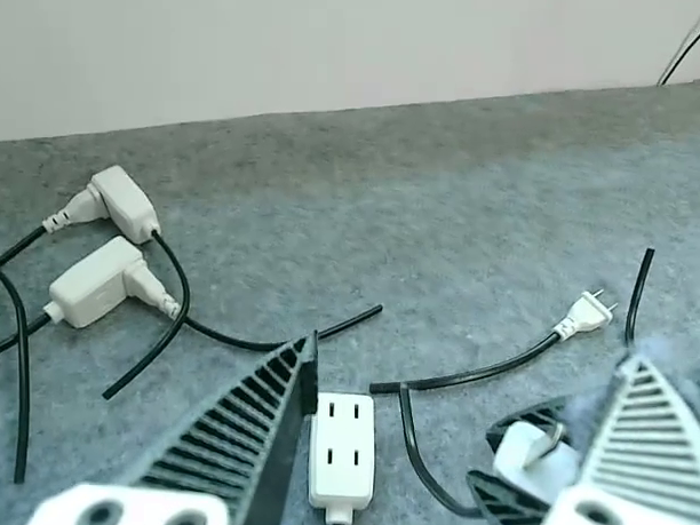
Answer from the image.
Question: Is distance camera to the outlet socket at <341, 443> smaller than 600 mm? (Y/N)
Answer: Y.

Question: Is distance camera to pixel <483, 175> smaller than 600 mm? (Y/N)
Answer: Y.

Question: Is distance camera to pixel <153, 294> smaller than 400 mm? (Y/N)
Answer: Y.

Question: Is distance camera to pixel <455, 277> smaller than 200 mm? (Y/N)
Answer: N.

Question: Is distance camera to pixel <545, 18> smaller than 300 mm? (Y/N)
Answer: N.

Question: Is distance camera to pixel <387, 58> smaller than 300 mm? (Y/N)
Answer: N.

